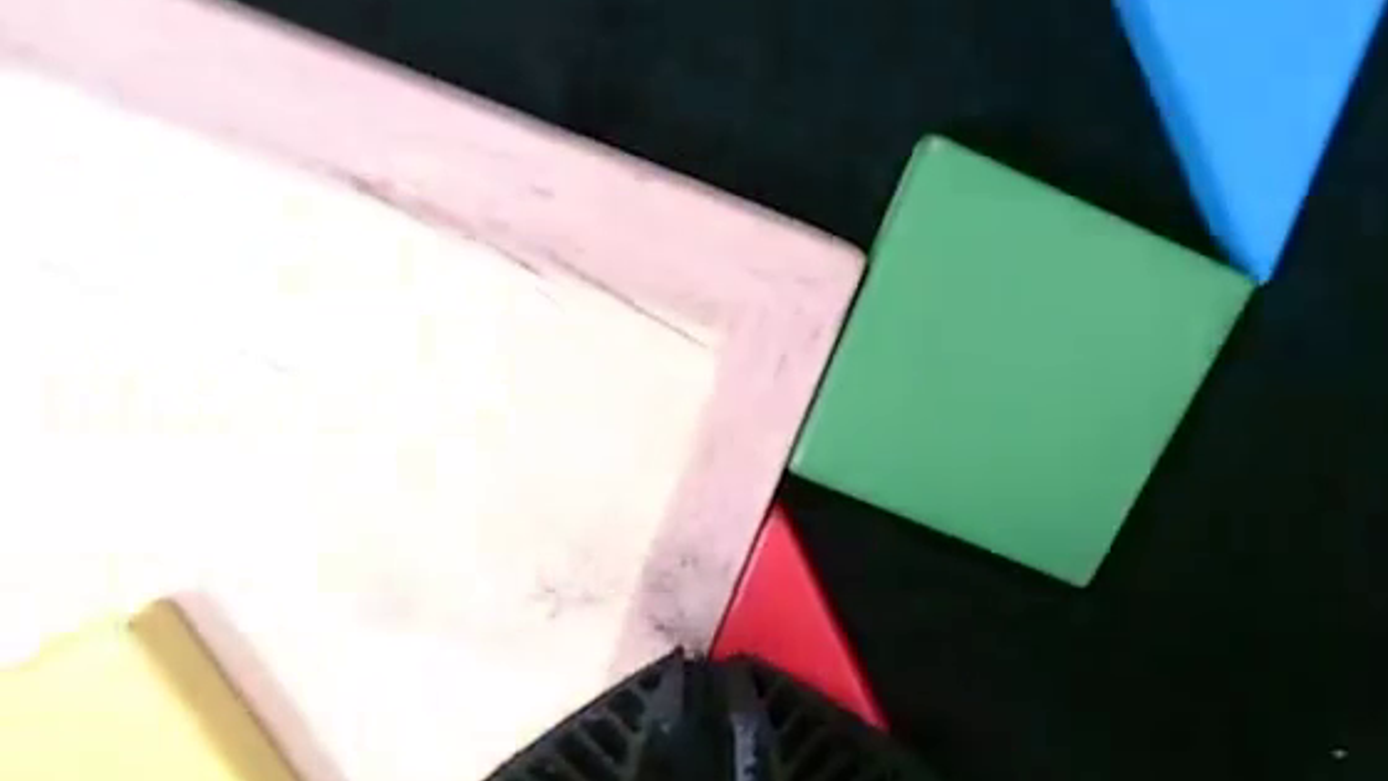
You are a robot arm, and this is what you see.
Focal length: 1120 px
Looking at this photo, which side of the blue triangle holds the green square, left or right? left
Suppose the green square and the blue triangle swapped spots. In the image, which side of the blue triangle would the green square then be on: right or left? right
